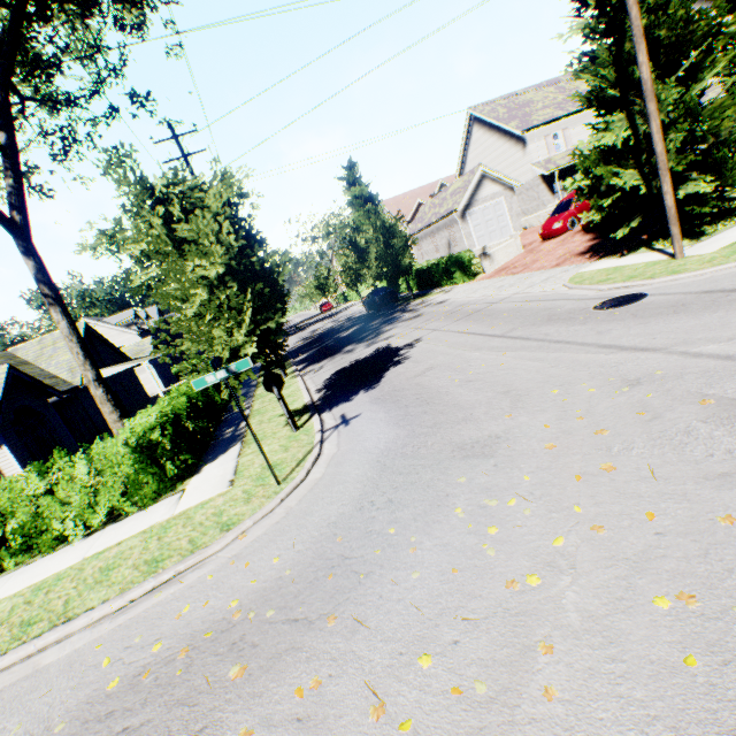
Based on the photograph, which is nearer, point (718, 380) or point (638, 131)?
point (718, 380)

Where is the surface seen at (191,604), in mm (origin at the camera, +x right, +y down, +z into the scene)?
(-2189, 2930, 4562)

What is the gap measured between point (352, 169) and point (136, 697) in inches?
1719

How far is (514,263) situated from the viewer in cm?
2183

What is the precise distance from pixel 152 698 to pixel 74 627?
8.02 feet

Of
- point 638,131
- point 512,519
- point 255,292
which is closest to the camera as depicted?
point 512,519

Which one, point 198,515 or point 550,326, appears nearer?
point 198,515

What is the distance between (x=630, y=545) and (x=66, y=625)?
22.7 feet

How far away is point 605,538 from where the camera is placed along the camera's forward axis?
3.22 metres

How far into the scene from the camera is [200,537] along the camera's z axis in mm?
5859

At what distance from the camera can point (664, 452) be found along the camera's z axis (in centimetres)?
389

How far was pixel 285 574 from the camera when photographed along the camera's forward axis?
173 inches

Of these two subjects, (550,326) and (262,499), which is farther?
(550,326)

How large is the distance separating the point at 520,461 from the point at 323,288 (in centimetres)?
5532

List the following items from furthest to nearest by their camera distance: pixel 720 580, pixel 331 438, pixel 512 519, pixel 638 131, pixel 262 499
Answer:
pixel 638 131, pixel 331 438, pixel 262 499, pixel 512 519, pixel 720 580

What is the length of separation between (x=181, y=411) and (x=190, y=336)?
339 cm

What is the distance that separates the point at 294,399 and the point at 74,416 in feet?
62.6

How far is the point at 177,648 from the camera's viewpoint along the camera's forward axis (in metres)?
3.98

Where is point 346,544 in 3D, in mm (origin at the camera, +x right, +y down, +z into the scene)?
(-258, 2144, 4469)

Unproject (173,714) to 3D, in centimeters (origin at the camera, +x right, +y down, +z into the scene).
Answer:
(-173, 307, 326)

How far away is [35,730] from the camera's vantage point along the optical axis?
3699 mm

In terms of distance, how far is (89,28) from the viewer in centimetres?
1444

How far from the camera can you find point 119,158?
263 inches
